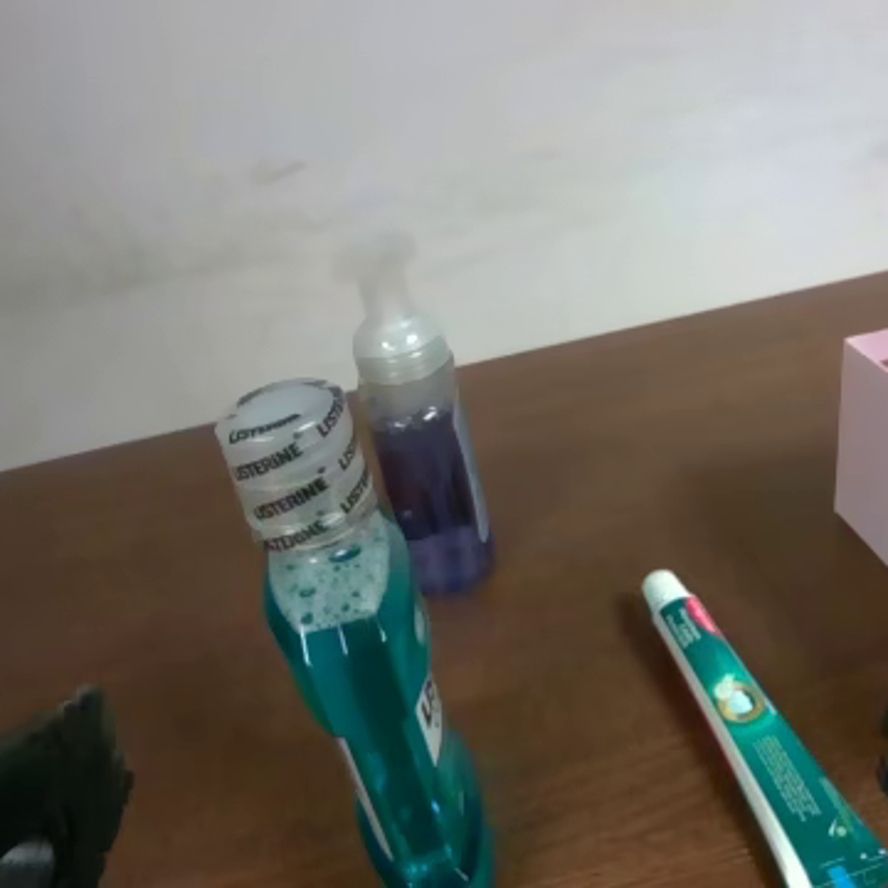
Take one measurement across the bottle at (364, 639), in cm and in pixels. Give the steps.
Real span ≈ 3.5 cm
Endpoints: (290, 662), (427, 620)
Span in the image = √((427 - 290)² + (662 - 620)²) = 143 px
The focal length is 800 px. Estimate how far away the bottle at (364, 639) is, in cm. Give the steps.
Depth = focal length · real span / span in the image = 800 · 3.5 / 143 = 19.6 cm
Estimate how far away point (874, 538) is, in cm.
36.2
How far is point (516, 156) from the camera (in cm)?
56.5
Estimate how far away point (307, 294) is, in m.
0.58
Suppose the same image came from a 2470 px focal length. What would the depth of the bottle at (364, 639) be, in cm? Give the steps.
Depth = focal length · real span / span in the image = 2470 · 3.5 / 143 = 60.5 cm
